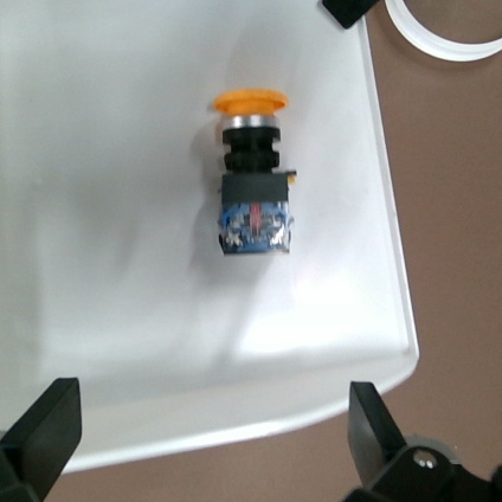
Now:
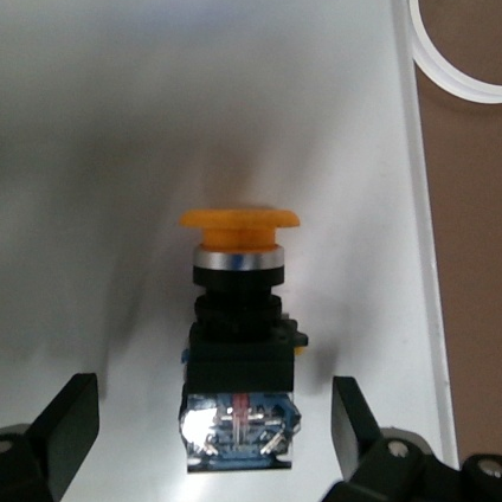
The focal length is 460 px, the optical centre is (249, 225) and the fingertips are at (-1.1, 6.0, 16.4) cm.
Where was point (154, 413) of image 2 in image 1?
[199, 242]
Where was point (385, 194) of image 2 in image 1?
[348, 94]
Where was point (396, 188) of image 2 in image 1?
[356, 89]
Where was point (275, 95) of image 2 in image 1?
[273, 30]
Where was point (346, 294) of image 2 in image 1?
[325, 158]
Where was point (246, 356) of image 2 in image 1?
[257, 177]
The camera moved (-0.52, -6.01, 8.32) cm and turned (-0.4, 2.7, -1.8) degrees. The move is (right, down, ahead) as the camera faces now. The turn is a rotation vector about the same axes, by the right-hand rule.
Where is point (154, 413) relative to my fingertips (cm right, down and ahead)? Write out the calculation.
In image 1: (199, 242)
Lens distortion: small
Without the rotation = (199, 242) rotated by (0.4, -2.7, 1.8) degrees = (176, 237)
Parallax in y = 237 - 413 = -176 px
Pixels from centre = 237 - 225 = 12 px
Depth = (focal length · move down - pixels from centre · move ahead) / parallax = (460 · (-6.01) - 12 · 8.32) / (-176) = (-2764.6 - 99.84) / (-176) = -2864.44 / (-176) = 16.3 cm
Right of the camera = (x - centre x) · depth / focal length = (154 - 249) · 16.3 / 460 = -3.4 cm
Down from the camera = (y - centre y) · depth / focal length = (413 - 225) · 16.3 / 460 = 6.7 cm
Offset = (right, down, depth) - fingertips = (-3.4, 6.7, 16.3) - (-1.1, 6.0, 16.4) = (-2.3, 0.7, -0.1) cm
Between the fingers? maybe
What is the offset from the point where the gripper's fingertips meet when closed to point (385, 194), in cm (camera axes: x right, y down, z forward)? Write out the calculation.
In image 1: (348, 94)
Lens distortion: small
Without the rotation = (348, 94) rotated by (0.4, -2.7, 1.8) degrees = (330, 95)
Parallax in y = 95 - 194 = -99 px
Pixels from centre = 95 - 225 = -130 px
Depth = (focal length · move down - pixels from centre · move ahead) / parallax = (460 · (-6.01) - (-130) · 8.32) / (-99) = (-2764.6 - (-1081.6)) / (-99) = -1683 / (-99) = 17.0 cm
Right of the camera = (x - centre x) · depth / focal length = (385 - 249) · 17.0 / 460 = 5.0 cm
Down from the camera = (y - centre y) · depth / focal length = (194 - 225) · 17.0 / 460 = -1.1 cm
Offset = (right, down, depth) - fingertips = (5.0, -1.1, 17.0) - (-1.1, 6.0, 16.4) = (6.1, -7.1, 0.6) cm
Between the fingers? no
